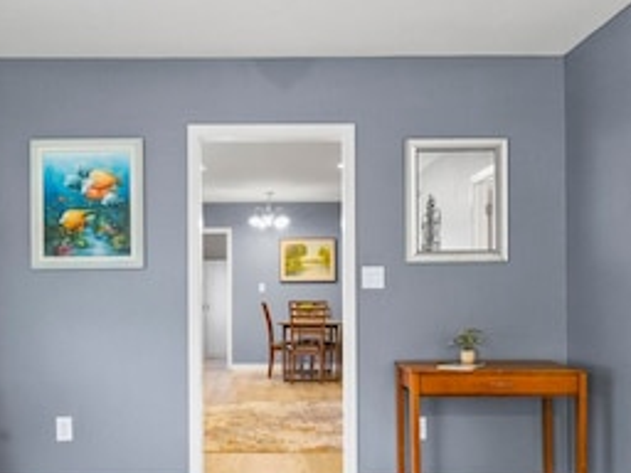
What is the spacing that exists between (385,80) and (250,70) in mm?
714

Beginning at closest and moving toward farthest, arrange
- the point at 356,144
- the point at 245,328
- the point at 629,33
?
1. the point at 629,33
2. the point at 356,144
3. the point at 245,328

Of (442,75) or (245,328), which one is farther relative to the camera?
(245,328)

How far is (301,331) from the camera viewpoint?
27.8ft

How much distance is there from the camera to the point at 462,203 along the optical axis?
3.90 m

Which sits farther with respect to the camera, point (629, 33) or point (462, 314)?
point (462, 314)

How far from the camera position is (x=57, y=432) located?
3.64 meters

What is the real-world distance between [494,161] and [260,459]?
2.21 meters

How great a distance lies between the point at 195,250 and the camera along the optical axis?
3.80m

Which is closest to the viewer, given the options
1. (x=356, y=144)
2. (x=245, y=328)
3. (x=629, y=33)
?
(x=629, y=33)

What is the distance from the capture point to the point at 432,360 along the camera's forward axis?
150 inches

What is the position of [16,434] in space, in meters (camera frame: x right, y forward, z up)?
(-1.56, 3.62, -1.03)

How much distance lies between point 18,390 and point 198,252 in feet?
3.86

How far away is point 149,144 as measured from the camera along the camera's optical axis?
377 cm

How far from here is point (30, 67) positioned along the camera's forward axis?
3773mm

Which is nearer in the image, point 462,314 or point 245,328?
point 462,314

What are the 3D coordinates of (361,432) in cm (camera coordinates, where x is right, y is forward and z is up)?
(23, 374, -103)

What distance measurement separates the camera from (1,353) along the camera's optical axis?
3652 millimetres

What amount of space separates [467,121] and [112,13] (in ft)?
6.13

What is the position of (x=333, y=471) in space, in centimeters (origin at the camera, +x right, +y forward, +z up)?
(10, 409, -136)

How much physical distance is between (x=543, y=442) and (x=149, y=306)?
2168mm

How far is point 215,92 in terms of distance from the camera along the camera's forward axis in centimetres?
381

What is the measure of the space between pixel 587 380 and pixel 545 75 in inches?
63.4
